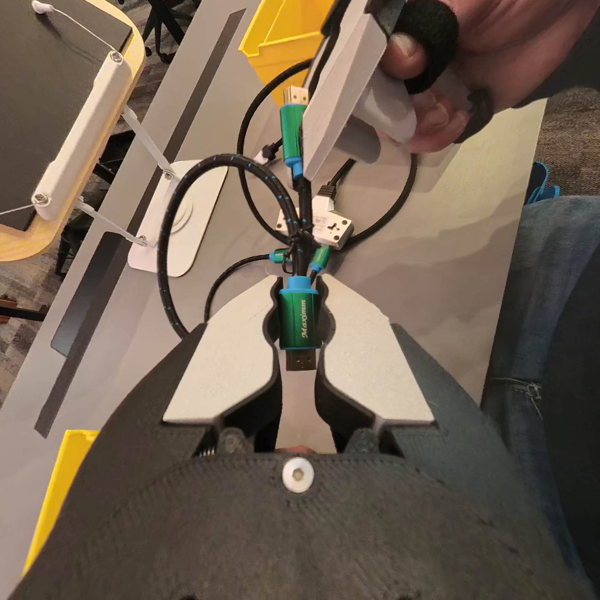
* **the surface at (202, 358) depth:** 7.9 cm.
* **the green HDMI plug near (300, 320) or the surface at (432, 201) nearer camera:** The green HDMI plug near (300, 320).
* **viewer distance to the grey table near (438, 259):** 26.8 cm.
